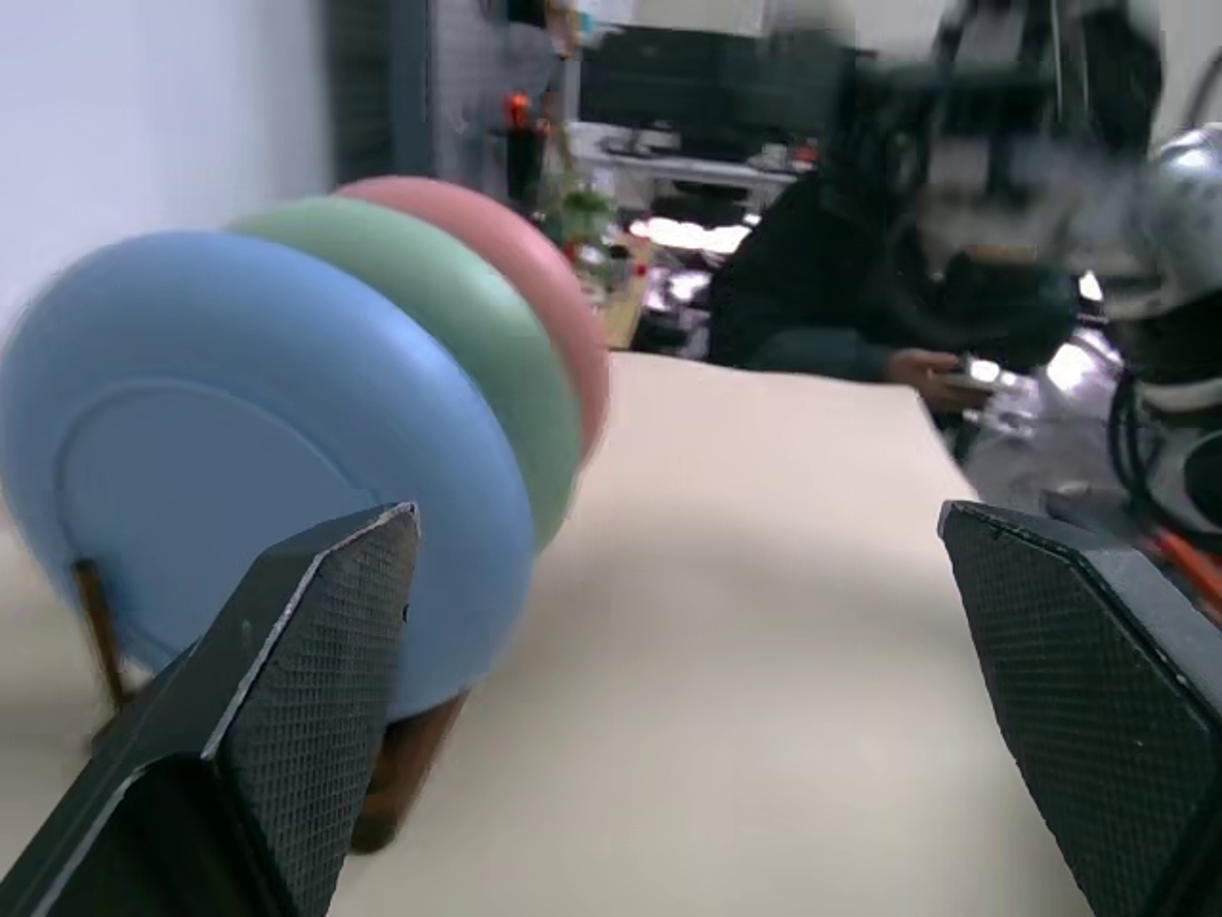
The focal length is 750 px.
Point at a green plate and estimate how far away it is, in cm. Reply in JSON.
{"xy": [461, 308], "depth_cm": 27.0}
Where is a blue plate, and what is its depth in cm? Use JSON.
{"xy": [251, 440], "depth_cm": 21.6}
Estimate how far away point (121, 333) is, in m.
0.210
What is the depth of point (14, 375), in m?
0.226
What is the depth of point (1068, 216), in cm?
29.5
